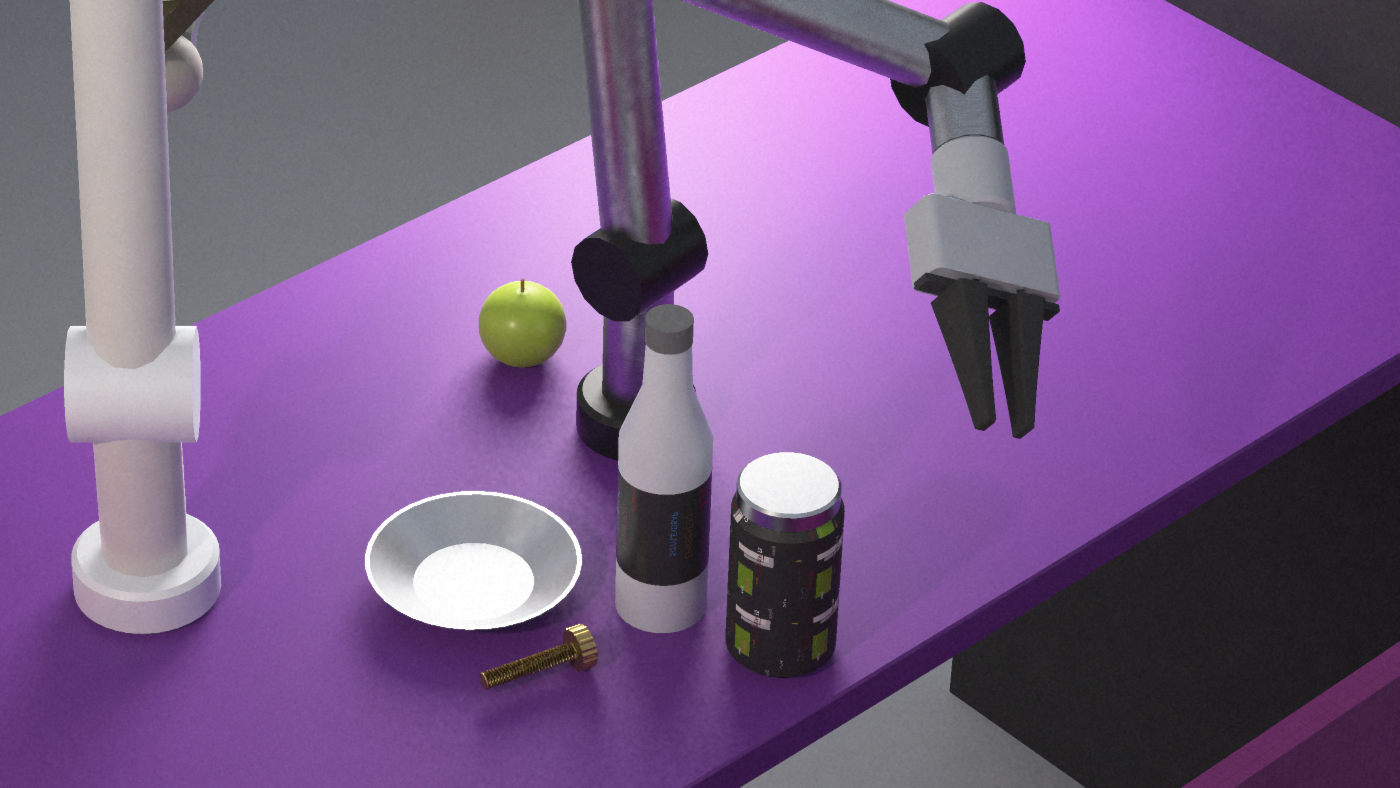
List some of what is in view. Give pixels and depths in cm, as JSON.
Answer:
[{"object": "plate", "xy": [473, 560], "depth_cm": 263.6}, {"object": "bolt", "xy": [570, 650], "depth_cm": 254.6}]

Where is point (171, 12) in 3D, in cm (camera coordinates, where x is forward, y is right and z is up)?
(263.2, -34.8, 25.2)

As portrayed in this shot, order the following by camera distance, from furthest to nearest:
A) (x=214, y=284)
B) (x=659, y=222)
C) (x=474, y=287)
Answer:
(x=214, y=284) > (x=474, y=287) > (x=659, y=222)

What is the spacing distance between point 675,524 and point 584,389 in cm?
22.8

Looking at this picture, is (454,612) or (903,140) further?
(903,140)

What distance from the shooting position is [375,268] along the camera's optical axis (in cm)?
290.4

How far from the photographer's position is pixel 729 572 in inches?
99.83

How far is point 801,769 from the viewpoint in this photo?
3750 mm

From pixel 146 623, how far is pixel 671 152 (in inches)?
26.26

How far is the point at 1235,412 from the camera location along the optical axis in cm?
279.6

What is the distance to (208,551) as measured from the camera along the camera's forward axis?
2.587 metres

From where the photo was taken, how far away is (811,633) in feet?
8.312

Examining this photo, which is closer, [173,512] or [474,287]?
[173,512]

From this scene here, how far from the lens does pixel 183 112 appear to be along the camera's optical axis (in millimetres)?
4611

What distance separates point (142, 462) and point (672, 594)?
349mm

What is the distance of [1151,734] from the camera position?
143.07 inches

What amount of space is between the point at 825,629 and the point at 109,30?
590 mm

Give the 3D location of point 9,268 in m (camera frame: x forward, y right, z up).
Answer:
(4.355, -0.753, 0.137)
